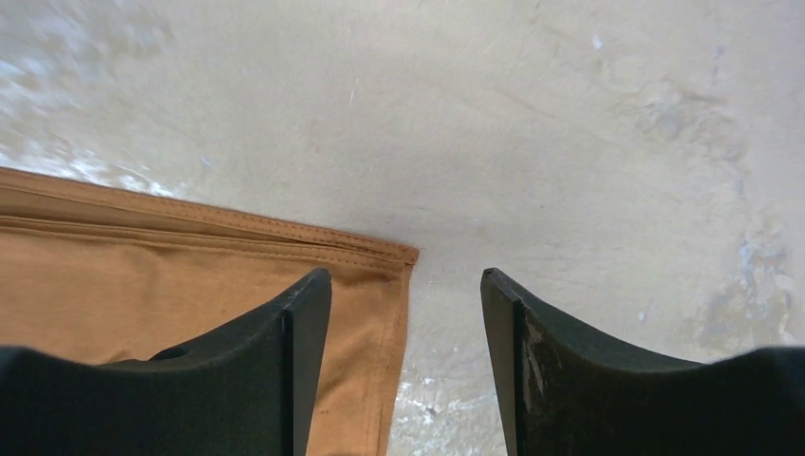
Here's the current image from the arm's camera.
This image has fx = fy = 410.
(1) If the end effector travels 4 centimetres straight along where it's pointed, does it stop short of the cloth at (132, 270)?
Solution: no
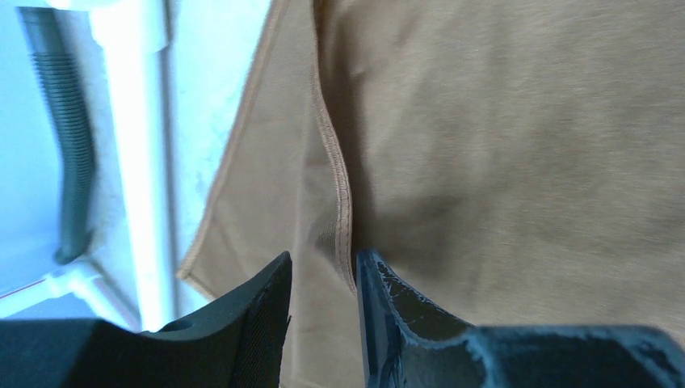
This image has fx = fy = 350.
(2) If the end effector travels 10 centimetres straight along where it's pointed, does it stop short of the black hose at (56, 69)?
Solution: yes
